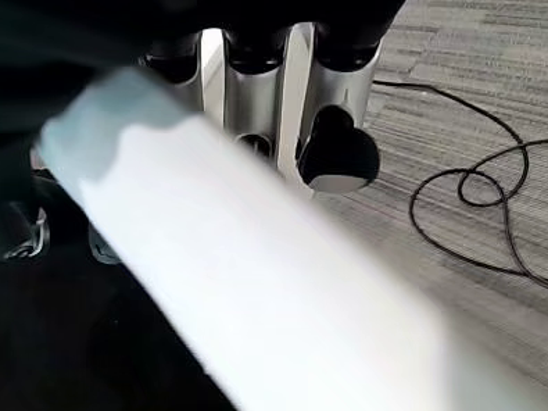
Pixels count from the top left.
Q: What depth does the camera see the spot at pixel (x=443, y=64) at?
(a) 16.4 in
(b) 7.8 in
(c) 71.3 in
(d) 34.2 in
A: d
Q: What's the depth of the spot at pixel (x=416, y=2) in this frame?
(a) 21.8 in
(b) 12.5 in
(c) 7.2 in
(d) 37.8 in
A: d
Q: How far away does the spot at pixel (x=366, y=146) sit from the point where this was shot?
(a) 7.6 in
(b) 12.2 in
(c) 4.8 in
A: c
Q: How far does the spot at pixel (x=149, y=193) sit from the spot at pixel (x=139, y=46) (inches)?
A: 0.9 in
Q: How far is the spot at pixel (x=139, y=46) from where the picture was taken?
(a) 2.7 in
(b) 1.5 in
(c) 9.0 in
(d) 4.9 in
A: a
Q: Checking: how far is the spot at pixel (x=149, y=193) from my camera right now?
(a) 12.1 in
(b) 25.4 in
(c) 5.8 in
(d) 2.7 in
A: d
